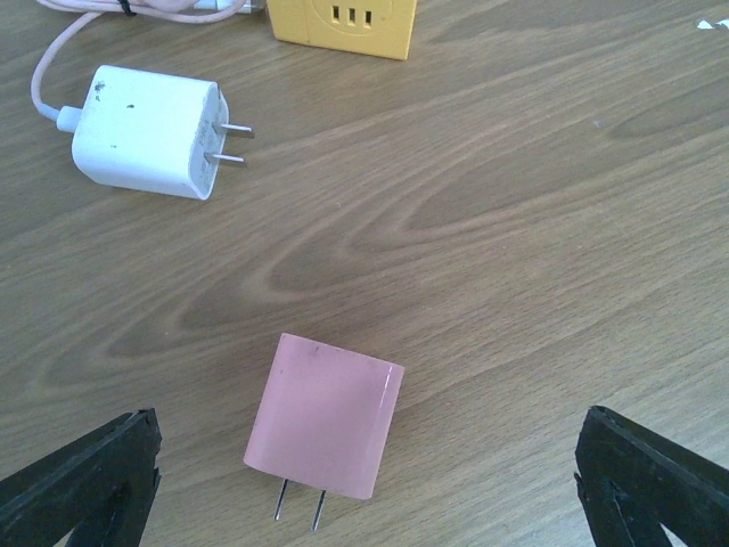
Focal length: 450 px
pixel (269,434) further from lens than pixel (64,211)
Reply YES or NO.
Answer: NO
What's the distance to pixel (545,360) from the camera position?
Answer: 17 cm
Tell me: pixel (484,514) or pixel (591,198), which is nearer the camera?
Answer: Pixel (484,514)
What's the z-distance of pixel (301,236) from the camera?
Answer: 18 cm
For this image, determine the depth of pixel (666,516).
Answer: 7 cm
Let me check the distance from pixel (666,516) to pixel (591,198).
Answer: 14 cm
